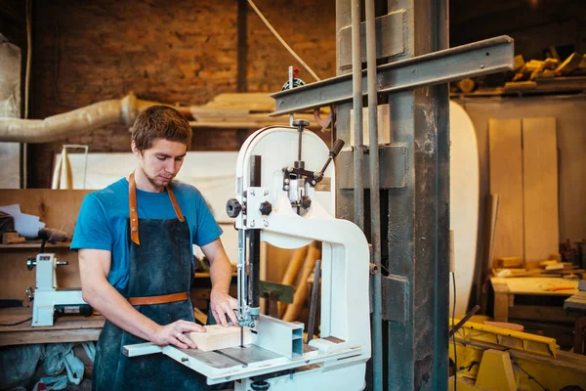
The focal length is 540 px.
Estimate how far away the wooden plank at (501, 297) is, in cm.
390.8
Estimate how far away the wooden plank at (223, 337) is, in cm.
159.3
